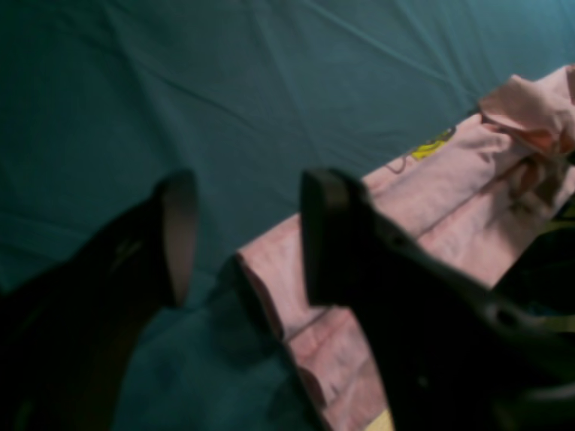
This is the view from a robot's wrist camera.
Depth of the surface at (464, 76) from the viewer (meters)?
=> roughly 0.473 meters
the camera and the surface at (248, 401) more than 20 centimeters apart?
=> yes
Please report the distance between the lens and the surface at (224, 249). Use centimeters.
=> roughly 27.1 centimeters
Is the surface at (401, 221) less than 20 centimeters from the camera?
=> no
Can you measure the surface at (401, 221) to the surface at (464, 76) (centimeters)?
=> roughly 26.5 centimeters
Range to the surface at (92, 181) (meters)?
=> roughly 0.227 meters
